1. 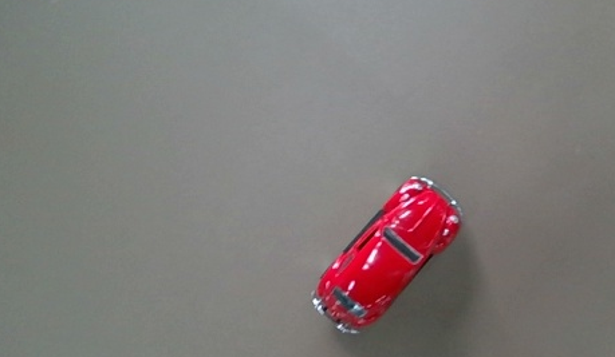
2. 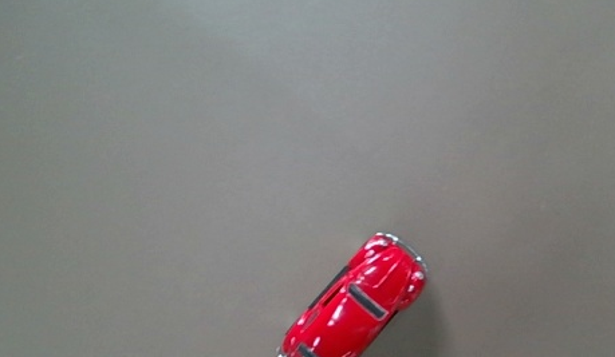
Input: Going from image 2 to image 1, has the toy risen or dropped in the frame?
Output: risen
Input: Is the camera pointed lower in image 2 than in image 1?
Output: no
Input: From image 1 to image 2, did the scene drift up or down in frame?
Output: down
